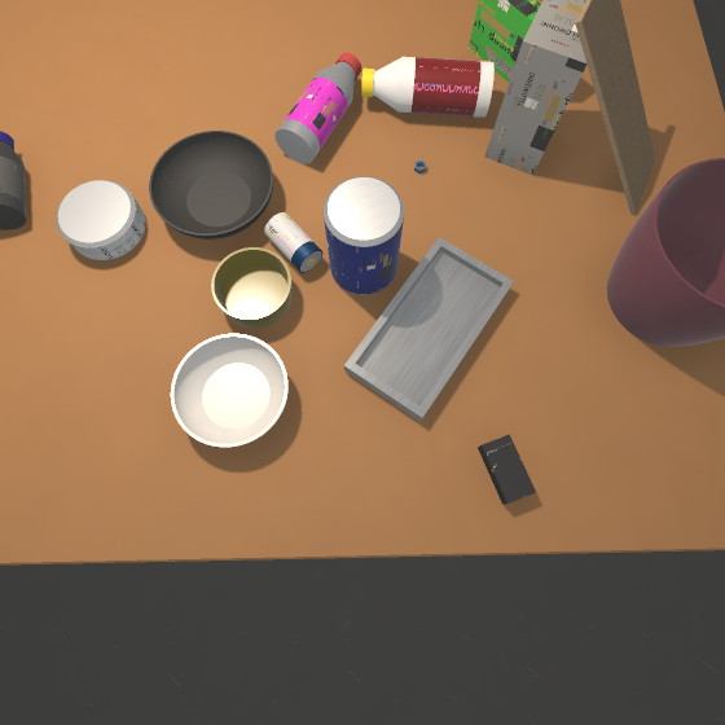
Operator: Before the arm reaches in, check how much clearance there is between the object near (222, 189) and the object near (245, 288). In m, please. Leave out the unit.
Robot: 0.023
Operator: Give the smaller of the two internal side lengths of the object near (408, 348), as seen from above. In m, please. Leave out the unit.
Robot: 0.077
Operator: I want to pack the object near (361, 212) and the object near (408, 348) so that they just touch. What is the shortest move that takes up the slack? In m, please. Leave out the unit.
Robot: 0.016
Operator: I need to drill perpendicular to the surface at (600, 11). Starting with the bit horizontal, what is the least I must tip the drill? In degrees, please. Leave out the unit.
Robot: 38
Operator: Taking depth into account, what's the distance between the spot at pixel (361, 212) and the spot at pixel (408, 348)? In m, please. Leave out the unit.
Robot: 0.147
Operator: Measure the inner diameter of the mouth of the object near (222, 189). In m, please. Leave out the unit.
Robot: 0.130
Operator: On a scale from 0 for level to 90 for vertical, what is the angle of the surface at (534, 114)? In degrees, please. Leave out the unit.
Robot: 90
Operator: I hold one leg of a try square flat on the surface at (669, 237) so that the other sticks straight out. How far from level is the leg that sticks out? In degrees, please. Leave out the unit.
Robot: 14
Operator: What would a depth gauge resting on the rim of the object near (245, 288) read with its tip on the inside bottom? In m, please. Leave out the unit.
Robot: 0.030
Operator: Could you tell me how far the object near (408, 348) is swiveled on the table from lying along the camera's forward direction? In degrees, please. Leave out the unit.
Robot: 35
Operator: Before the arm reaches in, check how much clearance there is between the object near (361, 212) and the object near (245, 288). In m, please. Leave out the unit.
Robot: 0.043
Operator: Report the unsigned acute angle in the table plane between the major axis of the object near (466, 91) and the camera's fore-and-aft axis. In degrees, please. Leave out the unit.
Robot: 85
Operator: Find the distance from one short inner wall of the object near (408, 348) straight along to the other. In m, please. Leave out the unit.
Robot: 0.162
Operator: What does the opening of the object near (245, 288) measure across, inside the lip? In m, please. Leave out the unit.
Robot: 0.076
